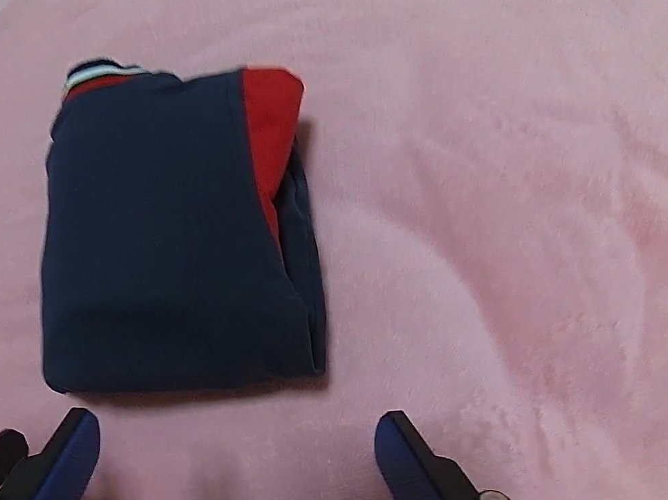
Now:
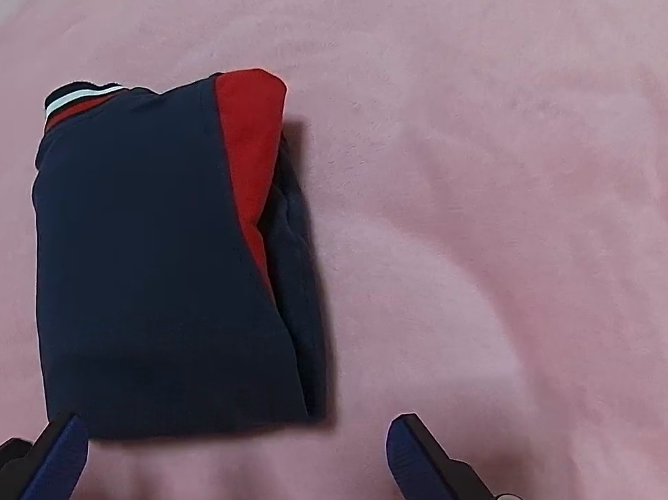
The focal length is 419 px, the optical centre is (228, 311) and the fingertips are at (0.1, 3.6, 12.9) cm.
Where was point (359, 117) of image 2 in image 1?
[363, 122]
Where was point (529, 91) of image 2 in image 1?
[514, 115]
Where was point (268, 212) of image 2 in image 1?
[281, 191]
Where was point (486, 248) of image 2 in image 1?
[468, 242]
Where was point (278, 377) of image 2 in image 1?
[284, 334]
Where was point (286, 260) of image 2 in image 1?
[294, 236]
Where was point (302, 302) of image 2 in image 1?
[307, 273]
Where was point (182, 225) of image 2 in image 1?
[200, 193]
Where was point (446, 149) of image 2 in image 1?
[438, 156]
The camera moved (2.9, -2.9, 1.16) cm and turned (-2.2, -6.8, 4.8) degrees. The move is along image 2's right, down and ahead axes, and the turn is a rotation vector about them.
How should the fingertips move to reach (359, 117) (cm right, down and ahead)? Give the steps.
Match in image 1: (363, 122)
Lens distortion: large, but it mostly cancels out here
Without the rotation = (363, 122) rotated by (2.2, 6.8, -4.8) degrees = (405, 80)
Disparity in x = 405 - 359 = 46 px
Pixels from centre = 405 - 228 = 177 px
Depth = (focal length × move right - pixels from centre × move ahead) / disparity = (419 × 2.9 - 177 × 1.16) / 46 = (1215.1 - 205.32) / 46 = 1009.78 / 46 = 22.0 cm
Right of the camera ≈ 7.7 cm
Down from the camera ≈ -11.5 cm
Offset = (right, down, depth) - fingertips = (7.7, -11.5, 22.0) - (0.1, 3.6, 12.9) = (7.6, -15.1, 9.1) cm
Between the fingers? no
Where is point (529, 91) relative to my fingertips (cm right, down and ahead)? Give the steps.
Match in image 1: (514, 115)
Lens distortion: too large to triangulate
Depth ≈ 18.2 cm
Right of the camera ≈ 18.8 cm
Down from the camera ≈ -13.8 cm
Offset = (right, down, depth) - fingertips = (18.8, -13.8, 18.2) - (0.1, 3.6, 12.9) = (18.7, -17.4, 5.3) cm
Between the fingers? no
